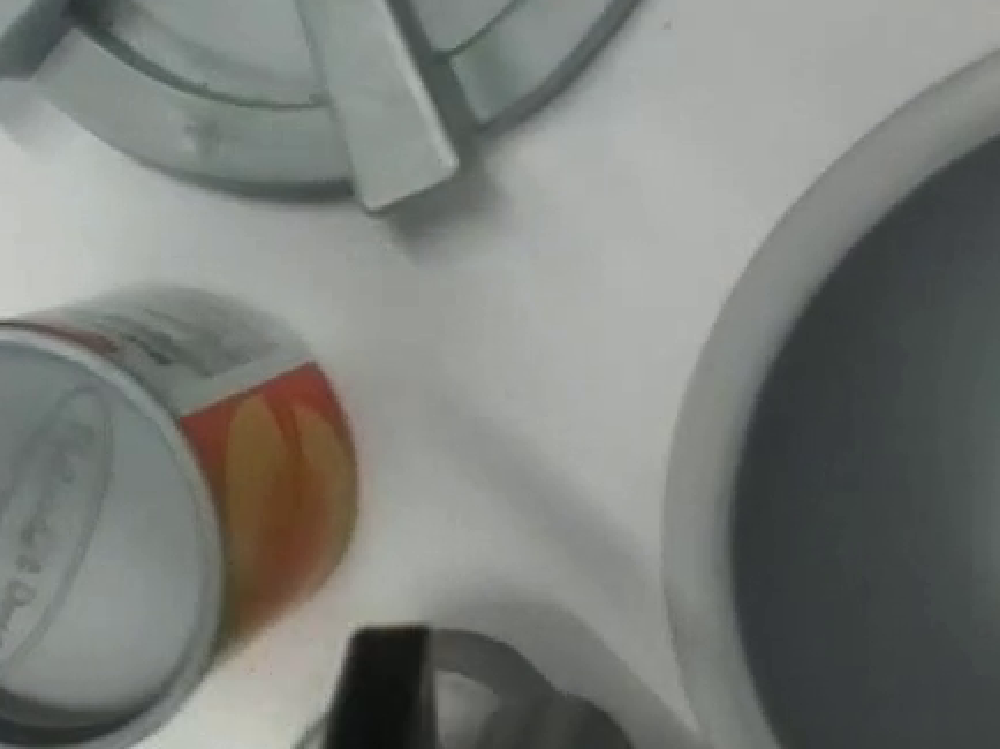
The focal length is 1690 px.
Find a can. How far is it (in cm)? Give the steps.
Position in the image: (77, 471)
Edges: (34, 317), (142, 737)
Size in pixels = √((142 − 34)² + (737 − 317)²) = 434 px
Actual size ≈ 6.3 cm
Depth = focal length × actual size / size in pixels = 1690 × 6.3 / 434 = 24.5 cm
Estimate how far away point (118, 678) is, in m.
0.252
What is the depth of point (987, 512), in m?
0.294
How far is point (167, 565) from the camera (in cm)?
24.7
